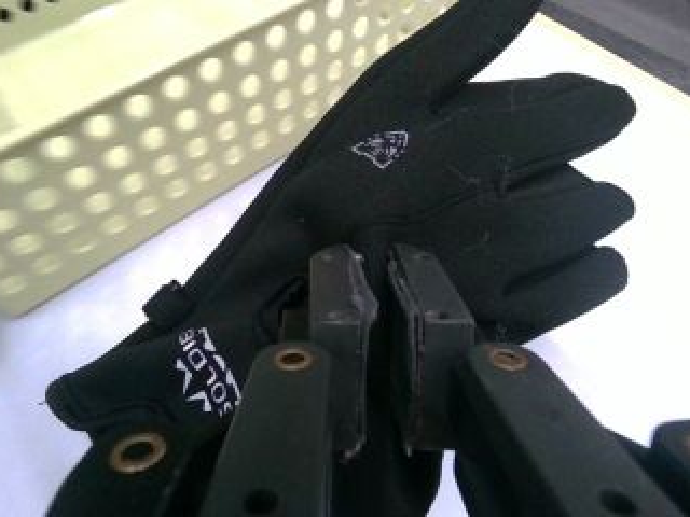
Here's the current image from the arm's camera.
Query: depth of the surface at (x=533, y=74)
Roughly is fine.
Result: Around 27 centimetres
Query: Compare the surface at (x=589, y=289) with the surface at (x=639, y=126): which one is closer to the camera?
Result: The surface at (x=589, y=289)
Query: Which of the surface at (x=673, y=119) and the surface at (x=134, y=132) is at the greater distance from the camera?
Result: The surface at (x=673, y=119)
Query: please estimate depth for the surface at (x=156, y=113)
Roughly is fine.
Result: Around 17 centimetres
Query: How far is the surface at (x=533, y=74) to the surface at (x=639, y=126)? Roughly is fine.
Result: Around 6 centimetres
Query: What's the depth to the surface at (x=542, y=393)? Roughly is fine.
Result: Around 6 centimetres
